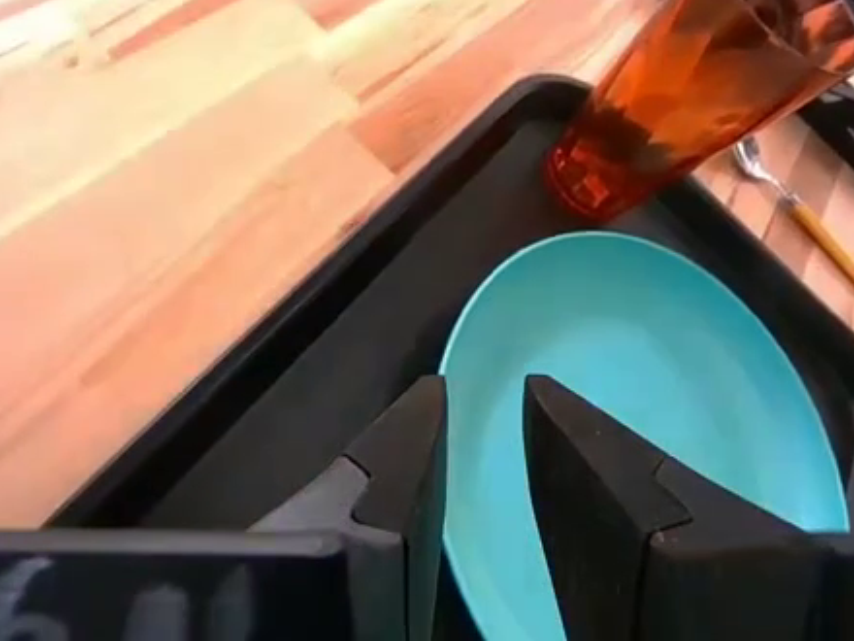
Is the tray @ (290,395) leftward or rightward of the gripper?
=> For alignment with the tray, the direction of travel is left.
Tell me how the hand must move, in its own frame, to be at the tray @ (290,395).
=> The hand-frame displacement from the fingertips to the tray @ (290,395) is 7.5 centimetres left, 8.0 centimetres down and 14.9 centimetres forward.
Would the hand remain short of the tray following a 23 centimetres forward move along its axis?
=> no
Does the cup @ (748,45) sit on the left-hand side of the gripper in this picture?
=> no
